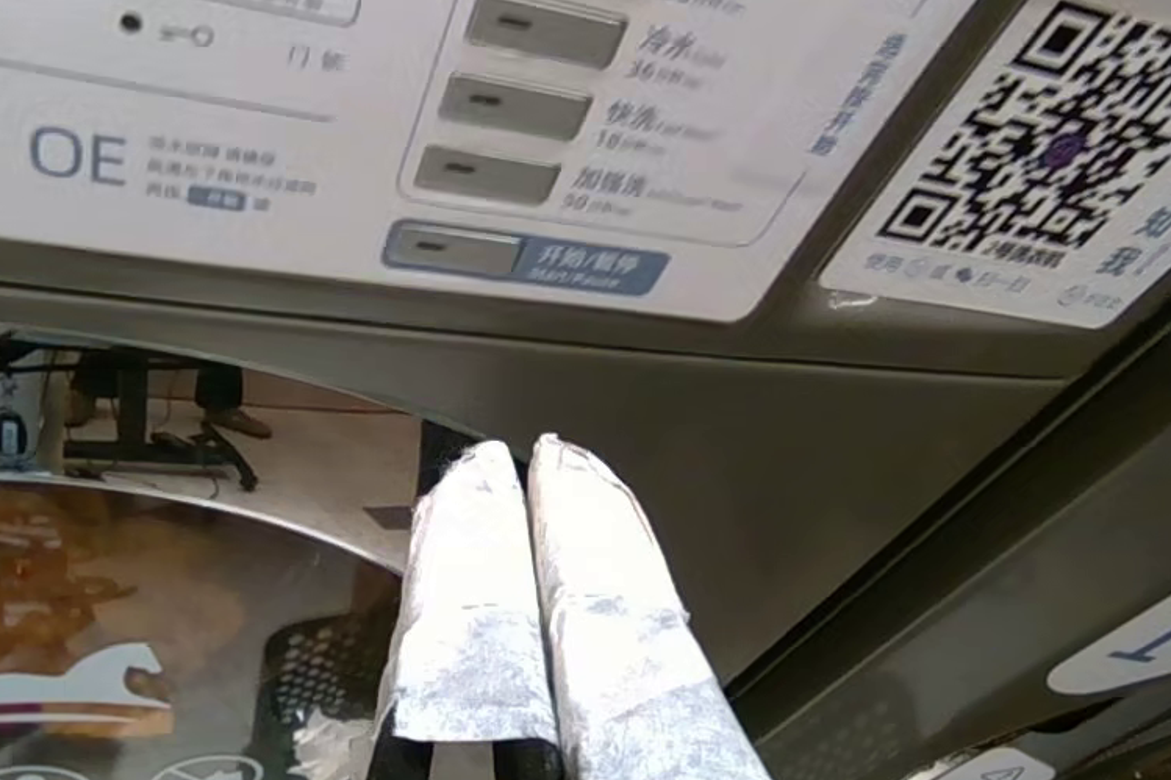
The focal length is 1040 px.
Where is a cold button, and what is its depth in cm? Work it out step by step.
Location: (557, 30)
Endpoints: (472, 13), (618, 43)
Apparent size = sqrt((618 - 472)^2 + (43 - 13)^2) = 149 px
Real size ≈ 2.7 cm
Distance = focal length * real size / apparent size = 1040 * 2.7 / 149 = 18.8 cm
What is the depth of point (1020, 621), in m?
0.43
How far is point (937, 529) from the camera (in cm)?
44.4
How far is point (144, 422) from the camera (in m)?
0.27
